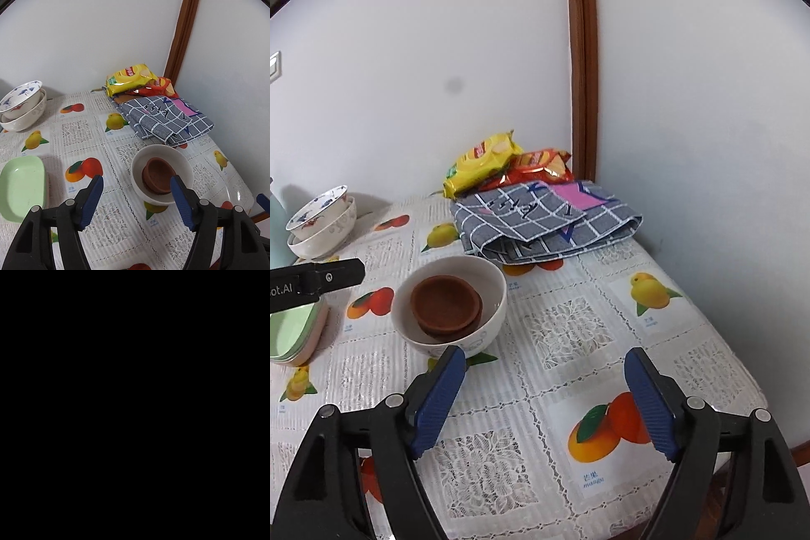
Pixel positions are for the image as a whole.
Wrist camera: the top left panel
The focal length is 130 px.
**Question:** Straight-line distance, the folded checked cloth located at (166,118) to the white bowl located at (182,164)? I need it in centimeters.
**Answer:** about 16.7 cm

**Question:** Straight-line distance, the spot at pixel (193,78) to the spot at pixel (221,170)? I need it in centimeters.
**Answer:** about 44.0 cm

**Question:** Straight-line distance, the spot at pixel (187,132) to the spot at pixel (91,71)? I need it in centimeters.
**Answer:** about 42.6 cm

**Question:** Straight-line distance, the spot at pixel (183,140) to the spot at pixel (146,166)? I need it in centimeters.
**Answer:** about 17.6 cm

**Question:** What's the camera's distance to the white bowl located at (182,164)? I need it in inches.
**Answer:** about 9.5 in

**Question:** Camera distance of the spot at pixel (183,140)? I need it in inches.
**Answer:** about 13.4 in

